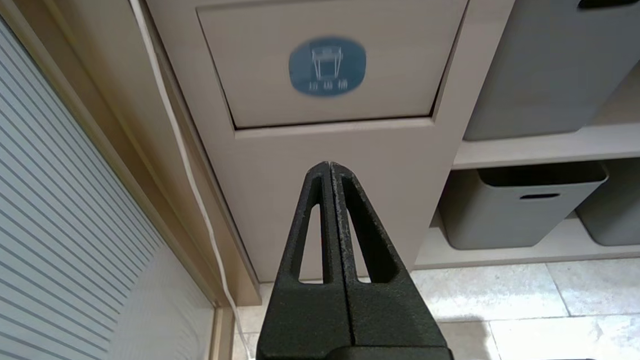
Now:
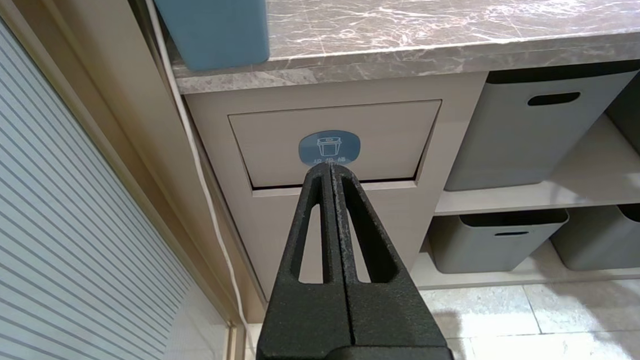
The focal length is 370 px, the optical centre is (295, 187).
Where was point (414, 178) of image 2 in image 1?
[430, 114]
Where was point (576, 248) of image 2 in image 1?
[609, 220]
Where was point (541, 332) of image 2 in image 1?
[569, 315]
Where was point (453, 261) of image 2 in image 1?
[469, 233]
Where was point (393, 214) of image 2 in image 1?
[405, 165]
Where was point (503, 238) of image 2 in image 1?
[529, 201]
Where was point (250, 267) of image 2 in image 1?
[237, 236]
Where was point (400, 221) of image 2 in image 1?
[413, 175]
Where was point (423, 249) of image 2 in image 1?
[434, 219]
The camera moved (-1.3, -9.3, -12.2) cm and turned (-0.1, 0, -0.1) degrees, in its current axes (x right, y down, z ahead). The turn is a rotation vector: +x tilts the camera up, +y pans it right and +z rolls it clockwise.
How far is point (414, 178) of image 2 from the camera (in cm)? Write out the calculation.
Match in image 1: (430, 114)
Lens distortion: small
Without the rotation = (430, 114) rotated by (0.1, 0, 0.1) degrees = (430, 114)
Shift in y = 114 - 178 = -64 px
Pixels from centre = 114 - 187 = -73 px
Depth = (focal length × move down - pixels from centre × move ahead) / shift = (370 × (-9.3) - (-73) × (-12.2)) / (-64) = (-3441 - 890.6) / (-64) = -4331.6 / (-64) = 67.7 cm
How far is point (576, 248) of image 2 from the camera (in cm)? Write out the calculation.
Match in image 1: (609, 220)
Lens distortion: small
Without the rotation = (609, 220) rotated by (0.1, 0, 0.1) degrees = (609, 220)
Shift in x = 609 - 576 = 33 px
Pixels from centre = 609 - 295 = 314 px
Depth = (focal length × move right - pixels from centre × move ahead) / shift = (370 × (-1.3) - 314 × (-12.2)) / 33 = (-481 - (-3830.8)) / 33 = 3349.8 / 33 = 101.5 cm
